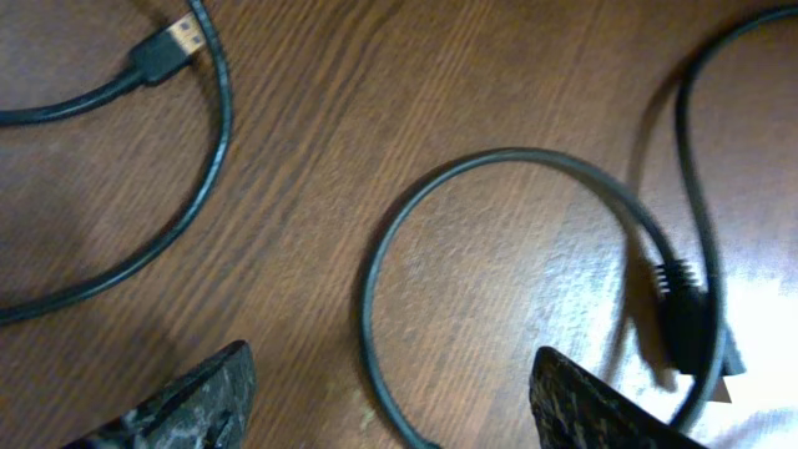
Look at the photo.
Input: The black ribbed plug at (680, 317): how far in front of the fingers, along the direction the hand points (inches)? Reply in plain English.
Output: Moving straight along its axis, the tool tip reaches the level of the black ribbed plug at (680, 317) after 2 inches.
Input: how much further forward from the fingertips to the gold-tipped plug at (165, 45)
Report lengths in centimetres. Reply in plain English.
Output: Looking down the gripper's axis, the fingertips are behind the gold-tipped plug at (165, 45) by 10 centimetres.
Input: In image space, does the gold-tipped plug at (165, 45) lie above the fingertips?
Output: Yes.
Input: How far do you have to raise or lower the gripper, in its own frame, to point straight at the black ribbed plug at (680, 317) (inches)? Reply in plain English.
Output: The up/down move of the end effector in its own frame that lines it up with the black ribbed plug at (680, 317) is 1 inch down.
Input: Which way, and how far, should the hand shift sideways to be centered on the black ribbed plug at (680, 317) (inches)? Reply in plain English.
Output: Compared with the fingertips, the black ribbed plug at (680, 317) sits off to the side by 4 inches right.
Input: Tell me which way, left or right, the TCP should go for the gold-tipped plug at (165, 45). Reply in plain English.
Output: Relative to my fingers, the gold-tipped plug at (165, 45) is on my left.
